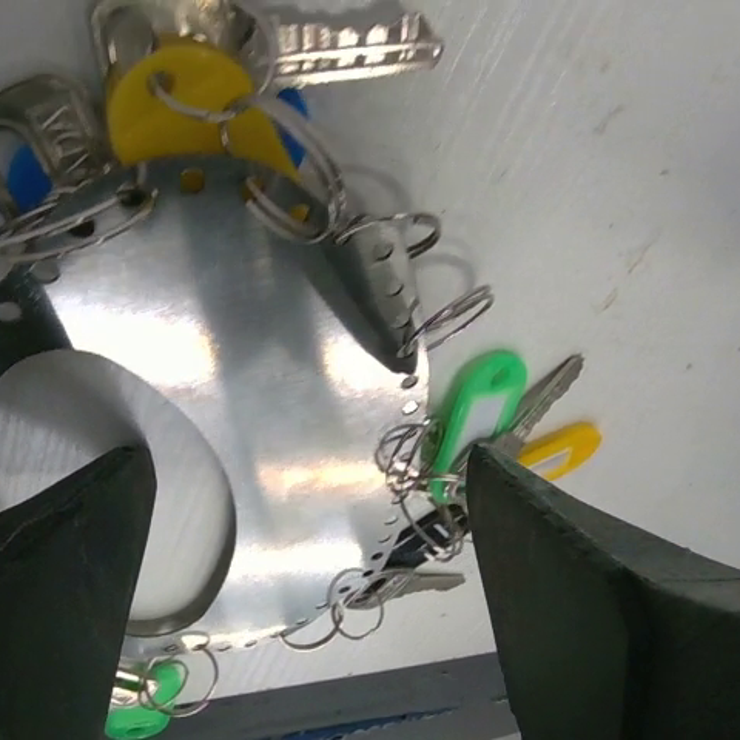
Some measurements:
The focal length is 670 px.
Question: To bring the yellow-tagged key seen at (156, 131) into the middle of the view after focusing on the green-tagged key seen at (487, 389), should I tell the operator to pan right or left?
Answer: left

Question: Would the yellow-tagged key seen at (156, 131) need a longer hook than the green-tagged key seen at (487, 389) to pull it in to the camera?
Answer: no

Question: If a cloth were dragged sideways across the view toward the right, which would be the final one it met, the green-tagged key seen at (487, 389) or the yellow-tagged key seen at (156, 131)?
Answer: the green-tagged key

